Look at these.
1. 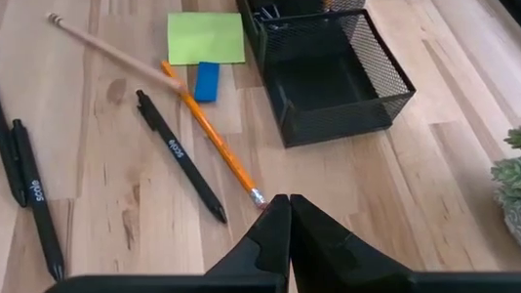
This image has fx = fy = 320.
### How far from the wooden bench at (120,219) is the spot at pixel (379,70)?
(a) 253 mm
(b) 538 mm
(a) 253 mm

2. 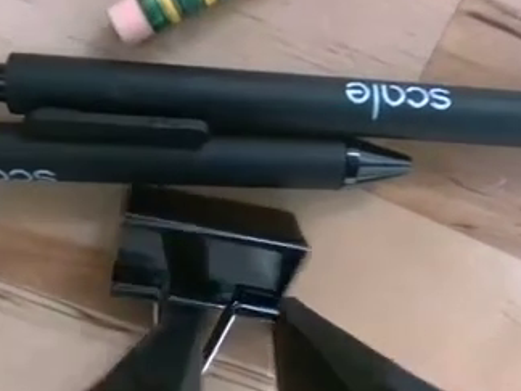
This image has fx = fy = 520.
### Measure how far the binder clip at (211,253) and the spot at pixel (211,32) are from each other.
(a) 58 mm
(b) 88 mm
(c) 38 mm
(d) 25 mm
(c) 38 mm

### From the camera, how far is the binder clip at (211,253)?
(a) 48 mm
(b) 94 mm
(b) 94 mm

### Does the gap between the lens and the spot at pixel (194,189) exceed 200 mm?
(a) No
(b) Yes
(a) No

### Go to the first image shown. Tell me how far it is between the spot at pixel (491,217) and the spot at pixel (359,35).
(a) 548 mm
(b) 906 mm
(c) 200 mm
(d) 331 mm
(c) 200 mm

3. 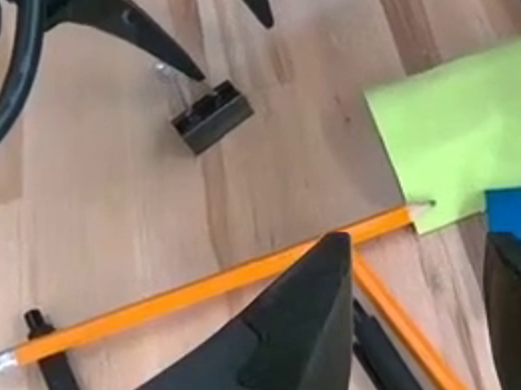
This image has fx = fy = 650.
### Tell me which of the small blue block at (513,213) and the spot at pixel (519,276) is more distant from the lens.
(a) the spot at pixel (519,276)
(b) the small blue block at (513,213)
(b) the small blue block at (513,213)

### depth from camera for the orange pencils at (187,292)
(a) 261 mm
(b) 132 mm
(a) 261 mm

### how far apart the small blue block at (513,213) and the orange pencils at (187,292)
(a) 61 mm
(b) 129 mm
(b) 129 mm

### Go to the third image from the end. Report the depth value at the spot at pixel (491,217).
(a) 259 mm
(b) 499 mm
(a) 259 mm

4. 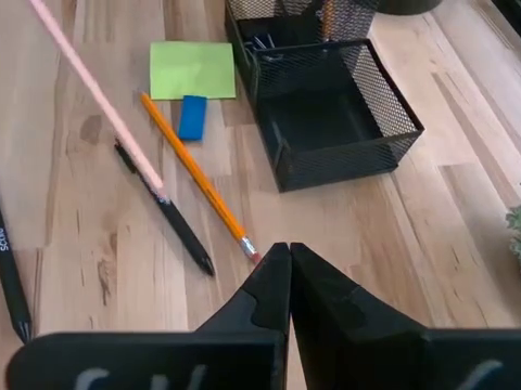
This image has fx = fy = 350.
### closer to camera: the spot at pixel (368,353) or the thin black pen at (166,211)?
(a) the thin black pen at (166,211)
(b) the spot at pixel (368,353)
(b) the spot at pixel (368,353)

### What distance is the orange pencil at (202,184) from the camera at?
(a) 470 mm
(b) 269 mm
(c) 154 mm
(b) 269 mm

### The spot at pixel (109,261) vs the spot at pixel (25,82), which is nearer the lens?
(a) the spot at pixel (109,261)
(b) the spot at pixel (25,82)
(a) the spot at pixel (109,261)

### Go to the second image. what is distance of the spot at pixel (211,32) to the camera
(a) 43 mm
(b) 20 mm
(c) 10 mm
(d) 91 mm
(d) 91 mm

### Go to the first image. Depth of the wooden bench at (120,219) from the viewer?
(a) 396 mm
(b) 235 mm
(b) 235 mm

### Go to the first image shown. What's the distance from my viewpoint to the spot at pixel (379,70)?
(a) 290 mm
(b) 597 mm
(a) 290 mm

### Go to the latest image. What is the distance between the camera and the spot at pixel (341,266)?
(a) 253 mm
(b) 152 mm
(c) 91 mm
(a) 253 mm

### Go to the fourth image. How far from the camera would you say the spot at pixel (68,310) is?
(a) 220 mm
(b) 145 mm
(a) 220 mm

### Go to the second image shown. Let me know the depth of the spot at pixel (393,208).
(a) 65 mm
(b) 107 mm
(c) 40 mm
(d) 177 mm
(b) 107 mm

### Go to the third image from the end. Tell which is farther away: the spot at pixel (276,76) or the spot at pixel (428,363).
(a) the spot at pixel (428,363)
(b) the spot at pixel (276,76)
(a) the spot at pixel (428,363)

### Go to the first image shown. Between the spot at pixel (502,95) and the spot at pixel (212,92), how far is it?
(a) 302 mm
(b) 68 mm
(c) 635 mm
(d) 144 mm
(a) 302 mm

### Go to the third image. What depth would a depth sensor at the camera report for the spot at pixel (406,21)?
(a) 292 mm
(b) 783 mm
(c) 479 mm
(a) 292 mm

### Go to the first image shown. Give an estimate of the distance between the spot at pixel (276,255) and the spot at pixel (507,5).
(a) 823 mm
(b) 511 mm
(b) 511 mm

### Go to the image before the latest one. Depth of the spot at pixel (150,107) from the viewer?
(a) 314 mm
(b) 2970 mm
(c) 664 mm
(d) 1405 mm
(a) 314 mm

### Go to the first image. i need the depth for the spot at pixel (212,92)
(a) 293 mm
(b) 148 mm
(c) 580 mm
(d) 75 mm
(a) 293 mm

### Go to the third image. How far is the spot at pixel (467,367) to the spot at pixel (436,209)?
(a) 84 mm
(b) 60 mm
(b) 60 mm

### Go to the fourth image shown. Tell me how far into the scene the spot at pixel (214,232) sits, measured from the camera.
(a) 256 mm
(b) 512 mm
(a) 256 mm

